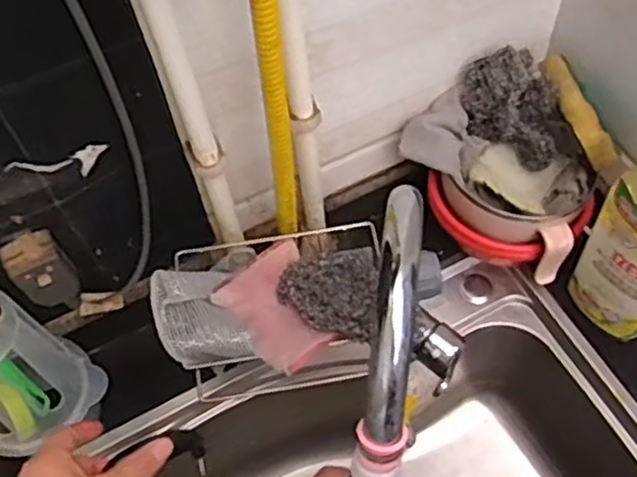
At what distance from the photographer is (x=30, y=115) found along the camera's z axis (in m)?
0.533

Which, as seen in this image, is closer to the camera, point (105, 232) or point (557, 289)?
point (105, 232)

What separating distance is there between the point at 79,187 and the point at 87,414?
22.3cm

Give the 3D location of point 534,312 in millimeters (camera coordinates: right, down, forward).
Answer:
(233, 80, 743)

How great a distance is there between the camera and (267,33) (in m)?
0.481

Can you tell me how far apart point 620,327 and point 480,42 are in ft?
1.063

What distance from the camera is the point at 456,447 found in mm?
860

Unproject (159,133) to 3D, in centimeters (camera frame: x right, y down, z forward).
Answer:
(-12.7, -8.5, 60.0)

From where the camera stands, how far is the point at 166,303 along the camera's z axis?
58.4 cm

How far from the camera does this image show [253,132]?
63.7 centimetres

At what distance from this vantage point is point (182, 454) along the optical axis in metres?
0.509

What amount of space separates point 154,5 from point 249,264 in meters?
0.229

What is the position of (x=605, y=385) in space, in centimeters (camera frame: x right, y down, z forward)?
(29.1, 14.9, 69.0)

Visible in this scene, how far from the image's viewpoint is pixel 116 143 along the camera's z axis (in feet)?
1.920

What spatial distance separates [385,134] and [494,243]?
0.533ft

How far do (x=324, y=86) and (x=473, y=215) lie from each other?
0.663 feet

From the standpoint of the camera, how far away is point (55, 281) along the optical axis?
60.3 cm

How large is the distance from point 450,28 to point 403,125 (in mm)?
112

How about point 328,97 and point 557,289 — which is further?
point 557,289

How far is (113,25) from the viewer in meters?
0.506
